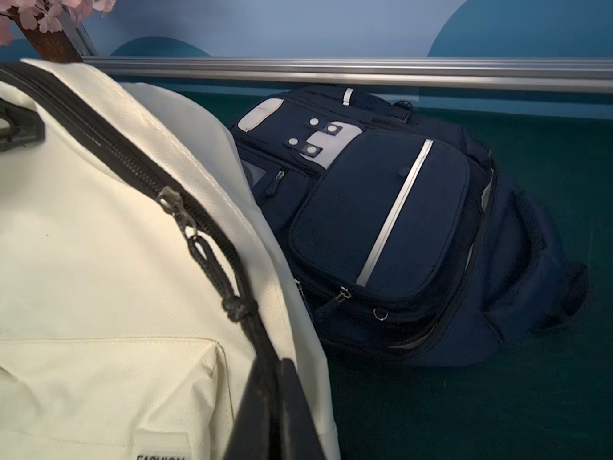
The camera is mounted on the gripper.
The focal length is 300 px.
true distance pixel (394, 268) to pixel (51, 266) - 30 centimeters
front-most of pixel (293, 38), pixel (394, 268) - pixel (394, 268)
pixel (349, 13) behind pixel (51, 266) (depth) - 33 centimeters
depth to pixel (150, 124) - 12 centimeters
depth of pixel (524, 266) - 34 centimeters
